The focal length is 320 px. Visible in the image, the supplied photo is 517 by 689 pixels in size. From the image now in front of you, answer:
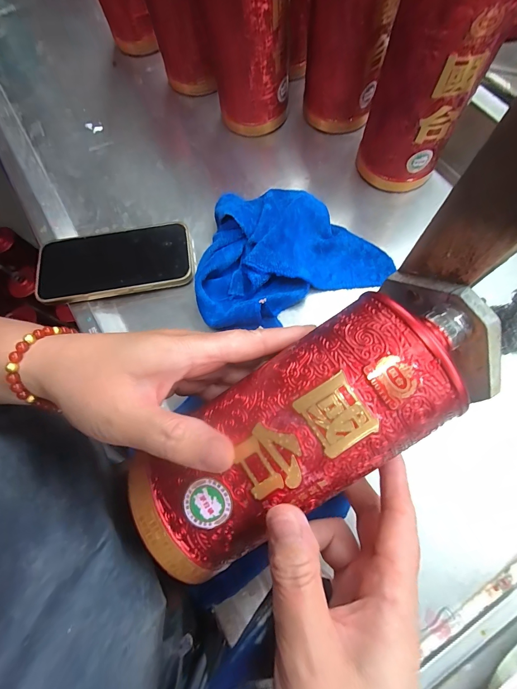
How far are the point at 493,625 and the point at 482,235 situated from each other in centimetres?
27.0

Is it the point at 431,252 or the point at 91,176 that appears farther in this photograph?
the point at 91,176

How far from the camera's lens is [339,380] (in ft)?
0.50

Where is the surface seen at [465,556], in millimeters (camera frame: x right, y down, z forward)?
(166, 170, 257)

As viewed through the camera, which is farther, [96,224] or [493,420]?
[96,224]

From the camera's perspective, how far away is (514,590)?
237 millimetres

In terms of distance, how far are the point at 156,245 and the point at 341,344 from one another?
0.26 metres

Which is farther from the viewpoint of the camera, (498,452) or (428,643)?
(498,452)

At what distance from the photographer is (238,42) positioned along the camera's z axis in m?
0.33

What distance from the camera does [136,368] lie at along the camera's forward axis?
16.5 centimetres

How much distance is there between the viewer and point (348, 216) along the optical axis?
37.4cm

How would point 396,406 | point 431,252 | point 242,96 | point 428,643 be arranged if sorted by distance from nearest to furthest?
point 396,406
point 431,252
point 428,643
point 242,96

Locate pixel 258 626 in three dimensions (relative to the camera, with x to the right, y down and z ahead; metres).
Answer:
(0.000, 0.121, 0.138)

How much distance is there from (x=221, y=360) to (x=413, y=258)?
0.14m

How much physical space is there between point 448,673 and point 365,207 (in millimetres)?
414

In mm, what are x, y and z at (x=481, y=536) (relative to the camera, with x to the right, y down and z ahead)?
(182, 156, 263)

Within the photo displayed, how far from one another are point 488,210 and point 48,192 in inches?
17.56

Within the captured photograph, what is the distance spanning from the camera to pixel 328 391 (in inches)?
6.04

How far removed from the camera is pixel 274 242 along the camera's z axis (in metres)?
0.31

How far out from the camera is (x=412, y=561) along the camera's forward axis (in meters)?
0.15

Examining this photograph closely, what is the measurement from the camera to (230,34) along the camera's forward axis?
329mm

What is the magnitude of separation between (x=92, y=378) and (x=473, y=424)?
0.32 m

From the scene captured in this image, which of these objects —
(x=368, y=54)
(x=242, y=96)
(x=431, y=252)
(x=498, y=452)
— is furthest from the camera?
(x=242, y=96)
